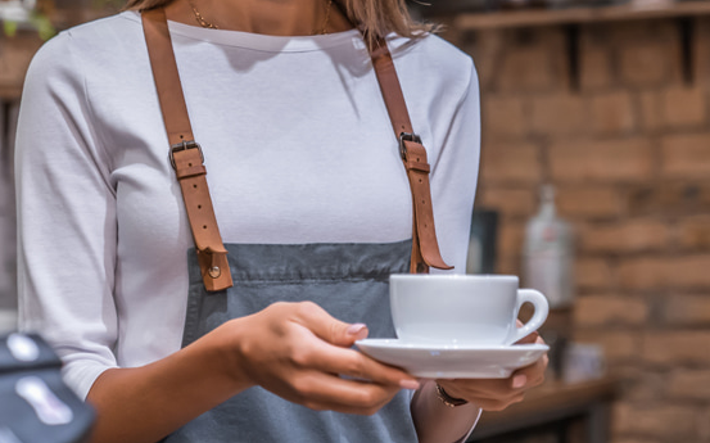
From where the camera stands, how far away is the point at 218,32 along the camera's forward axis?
1.17m

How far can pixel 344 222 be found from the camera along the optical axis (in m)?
1.12

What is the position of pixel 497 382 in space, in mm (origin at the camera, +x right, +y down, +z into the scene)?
(110, 124, 932)

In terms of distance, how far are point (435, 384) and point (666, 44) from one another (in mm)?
2505

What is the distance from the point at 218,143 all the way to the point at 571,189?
2547mm

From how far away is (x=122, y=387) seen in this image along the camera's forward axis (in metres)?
0.98

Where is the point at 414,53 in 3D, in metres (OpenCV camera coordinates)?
(0.06, -0.17, 1.25)

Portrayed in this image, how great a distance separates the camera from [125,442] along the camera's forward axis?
1.01 m

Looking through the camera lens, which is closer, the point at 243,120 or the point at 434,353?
the point at 434,353

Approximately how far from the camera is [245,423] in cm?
106

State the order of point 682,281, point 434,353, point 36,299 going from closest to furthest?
point 434,353 → point 36,299 → point 682,281

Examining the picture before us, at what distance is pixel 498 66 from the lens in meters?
3.62

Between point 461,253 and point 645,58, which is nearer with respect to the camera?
point 461,253

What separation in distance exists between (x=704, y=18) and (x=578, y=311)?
2.98 ft

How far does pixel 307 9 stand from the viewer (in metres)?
1.24

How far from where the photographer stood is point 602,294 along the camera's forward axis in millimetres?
3479

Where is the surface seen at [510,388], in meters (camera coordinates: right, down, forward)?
(0.12, 0.13, 0.93)

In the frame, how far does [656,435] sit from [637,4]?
3.99 feet

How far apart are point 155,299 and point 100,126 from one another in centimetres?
16

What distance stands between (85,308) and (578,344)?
2.61 m

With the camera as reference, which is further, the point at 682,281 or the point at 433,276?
the point at 682,281

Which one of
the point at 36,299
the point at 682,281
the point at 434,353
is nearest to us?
the point at 434,353

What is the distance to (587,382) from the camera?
10.7 ft
